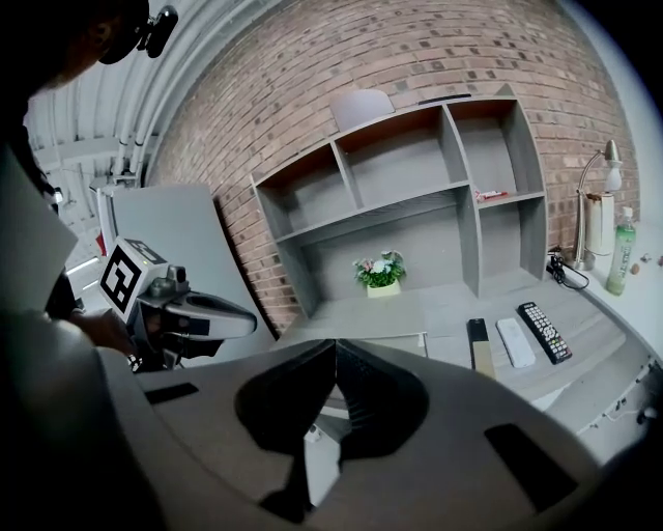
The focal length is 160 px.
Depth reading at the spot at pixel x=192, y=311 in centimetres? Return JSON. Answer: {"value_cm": 12.6}
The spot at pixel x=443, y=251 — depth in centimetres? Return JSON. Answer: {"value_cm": 48.8}
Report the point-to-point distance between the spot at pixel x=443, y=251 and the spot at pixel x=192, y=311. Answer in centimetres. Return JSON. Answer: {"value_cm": 65.2}
